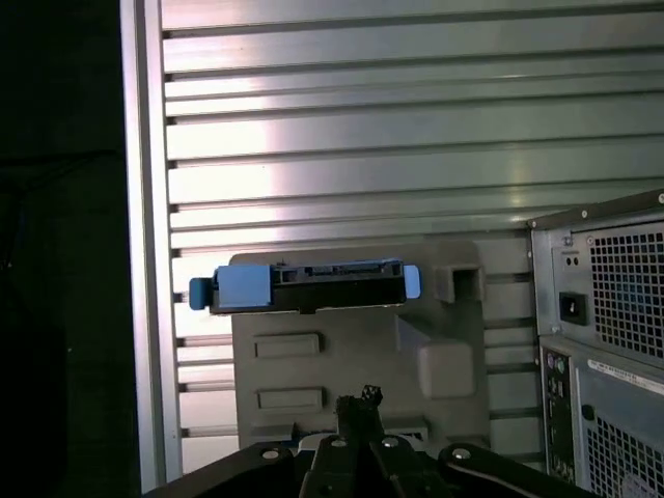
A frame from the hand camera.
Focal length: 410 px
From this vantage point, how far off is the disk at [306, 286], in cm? 21.0 centimeters
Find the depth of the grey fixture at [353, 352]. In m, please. 0.352 meters
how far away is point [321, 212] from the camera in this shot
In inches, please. 14.4 inches
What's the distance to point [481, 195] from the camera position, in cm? 36.6 centimeters
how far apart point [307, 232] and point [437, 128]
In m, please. 0.149 meters
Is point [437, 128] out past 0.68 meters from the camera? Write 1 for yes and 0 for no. 0
